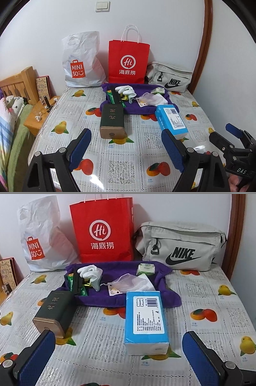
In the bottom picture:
The width of the tissue pack at 145,320 is 8.7 cm.
The tissue pack at 145,320 appears at a camera distance of 32.0 cm.
